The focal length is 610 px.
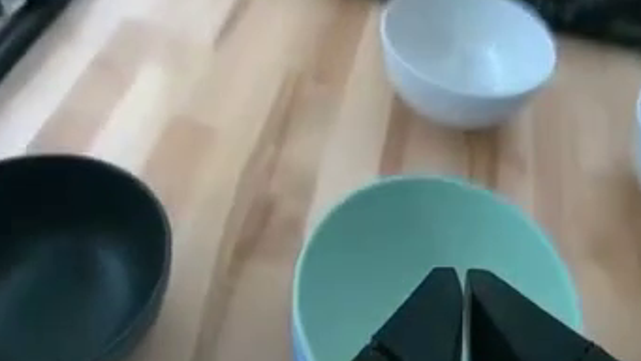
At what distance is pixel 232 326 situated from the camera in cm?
40.6

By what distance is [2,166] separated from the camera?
0.39 metres

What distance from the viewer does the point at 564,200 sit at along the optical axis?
487 millimetres

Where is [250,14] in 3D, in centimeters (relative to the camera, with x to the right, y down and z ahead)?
(-6.6, -16.4, 61.8)

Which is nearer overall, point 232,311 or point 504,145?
point 232,311

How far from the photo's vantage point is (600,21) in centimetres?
62.4

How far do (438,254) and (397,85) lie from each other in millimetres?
204

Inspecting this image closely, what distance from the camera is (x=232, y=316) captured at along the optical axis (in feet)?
1.35

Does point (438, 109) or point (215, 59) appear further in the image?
point (215, 59)

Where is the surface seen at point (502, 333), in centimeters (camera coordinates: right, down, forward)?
(2.3, 2.0, 7.5)

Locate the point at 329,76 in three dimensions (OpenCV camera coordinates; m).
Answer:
(0.010, -0.096, 0.568)

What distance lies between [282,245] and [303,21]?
265mm

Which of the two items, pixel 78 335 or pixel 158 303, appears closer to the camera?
pixel 158 303

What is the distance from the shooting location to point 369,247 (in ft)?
1.05

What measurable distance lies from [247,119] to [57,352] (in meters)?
0.23

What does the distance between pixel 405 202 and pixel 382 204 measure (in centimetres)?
1.4

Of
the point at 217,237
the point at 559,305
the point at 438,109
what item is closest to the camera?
the point at 559,305

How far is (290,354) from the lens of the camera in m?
0.40

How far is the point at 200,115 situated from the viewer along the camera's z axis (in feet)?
1.73

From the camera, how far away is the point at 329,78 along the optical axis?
22.27 inches

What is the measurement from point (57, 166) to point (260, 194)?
0.464 feet

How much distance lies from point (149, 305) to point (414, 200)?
0.15 metres

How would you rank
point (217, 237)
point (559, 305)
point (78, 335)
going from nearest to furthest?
point (559, 305), point (78, 335), point (217, 237)
